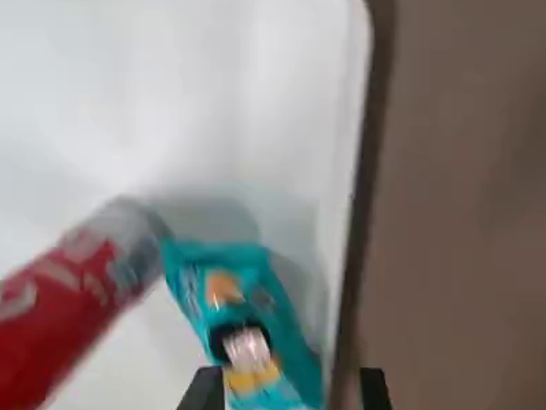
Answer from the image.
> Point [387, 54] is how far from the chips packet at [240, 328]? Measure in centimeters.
Somewhere around 13.8cm.
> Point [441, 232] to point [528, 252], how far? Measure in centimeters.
The distance is about 3.9cm.
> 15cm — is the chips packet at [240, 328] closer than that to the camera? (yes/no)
No
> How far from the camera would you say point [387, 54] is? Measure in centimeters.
Around 21.0cm.
